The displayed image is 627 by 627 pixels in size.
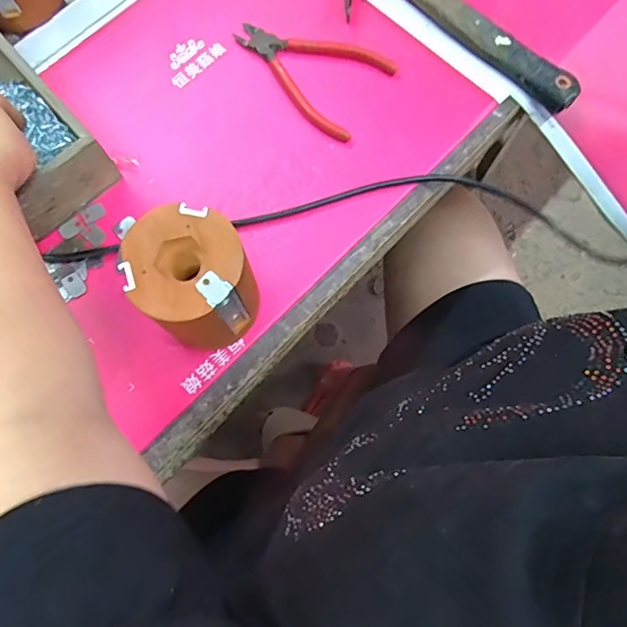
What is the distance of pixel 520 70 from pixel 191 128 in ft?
0.983

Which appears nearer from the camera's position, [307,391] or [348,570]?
[348,570]

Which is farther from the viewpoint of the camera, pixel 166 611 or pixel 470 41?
pixel 470 41

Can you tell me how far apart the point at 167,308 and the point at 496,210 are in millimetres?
1041

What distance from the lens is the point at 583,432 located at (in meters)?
0.173

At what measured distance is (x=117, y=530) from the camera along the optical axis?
0.169 metres

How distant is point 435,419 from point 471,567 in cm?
9.3

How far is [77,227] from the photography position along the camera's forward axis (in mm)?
426

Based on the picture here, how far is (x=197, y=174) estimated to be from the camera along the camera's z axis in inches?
17.27

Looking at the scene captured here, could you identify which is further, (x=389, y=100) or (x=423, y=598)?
(x=389, y=100)

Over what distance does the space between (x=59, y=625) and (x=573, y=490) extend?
0.151 m

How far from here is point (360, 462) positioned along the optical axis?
8.74 inches

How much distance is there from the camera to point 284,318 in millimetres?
412

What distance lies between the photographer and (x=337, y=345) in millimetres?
1091

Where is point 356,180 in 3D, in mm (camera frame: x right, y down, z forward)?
(38, -117, 437)

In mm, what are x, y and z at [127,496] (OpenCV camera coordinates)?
(-71, 69, 188)

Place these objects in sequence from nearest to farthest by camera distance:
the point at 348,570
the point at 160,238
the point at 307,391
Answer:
the point at 348,570 → the point at 160,238 → the point at 307,391

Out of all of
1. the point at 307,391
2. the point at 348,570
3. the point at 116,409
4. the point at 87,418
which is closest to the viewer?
the point at 348,570

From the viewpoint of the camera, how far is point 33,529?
16.2cm

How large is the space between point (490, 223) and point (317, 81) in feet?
0.860

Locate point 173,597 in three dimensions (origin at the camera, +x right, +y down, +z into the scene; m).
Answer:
(-0.044, 0.090, 0.156)

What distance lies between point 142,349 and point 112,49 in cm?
28.5

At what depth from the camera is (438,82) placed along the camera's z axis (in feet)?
1.508
